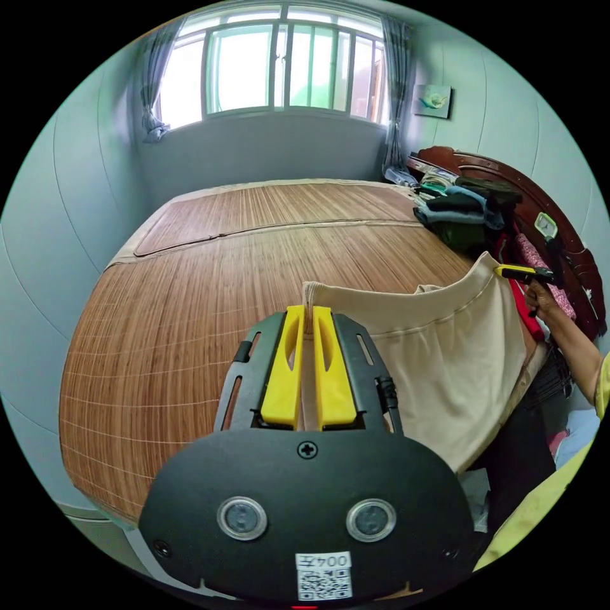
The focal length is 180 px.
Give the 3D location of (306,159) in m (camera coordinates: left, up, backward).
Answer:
(0.008, 1.563, -1.469)

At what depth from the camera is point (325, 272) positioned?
472 mm

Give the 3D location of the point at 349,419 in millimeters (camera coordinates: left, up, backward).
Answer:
(-16, -42, -61)

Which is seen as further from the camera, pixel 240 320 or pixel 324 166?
pixel 324 166

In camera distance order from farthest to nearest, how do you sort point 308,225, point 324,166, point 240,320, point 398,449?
point 324,166, point 308,225, point 240,320, point 398,449

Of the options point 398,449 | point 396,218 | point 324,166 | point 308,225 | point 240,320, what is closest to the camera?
point 398,449

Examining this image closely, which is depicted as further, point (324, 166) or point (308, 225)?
point (324, 166)

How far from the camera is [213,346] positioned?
0.326 metres

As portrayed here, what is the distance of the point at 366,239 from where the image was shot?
1.960ft

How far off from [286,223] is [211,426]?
0.661 meters

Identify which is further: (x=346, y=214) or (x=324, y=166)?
(x=324, y=166)

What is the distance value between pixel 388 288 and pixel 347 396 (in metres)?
0.445

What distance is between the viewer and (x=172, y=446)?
0.200 meters

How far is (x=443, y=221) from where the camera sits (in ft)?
2.054

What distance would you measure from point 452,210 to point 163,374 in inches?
46.05

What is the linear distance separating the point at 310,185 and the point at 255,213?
1.835 ft

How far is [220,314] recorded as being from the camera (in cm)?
37.5

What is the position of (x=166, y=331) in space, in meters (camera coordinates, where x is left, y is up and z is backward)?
(0.323, -0.046, -0.337)

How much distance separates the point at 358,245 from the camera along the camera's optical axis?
1.868 ft

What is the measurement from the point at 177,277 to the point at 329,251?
46.5 cm

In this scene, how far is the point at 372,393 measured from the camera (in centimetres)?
6.9

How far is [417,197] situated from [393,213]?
0.530 metres

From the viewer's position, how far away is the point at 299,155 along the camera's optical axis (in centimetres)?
141.7
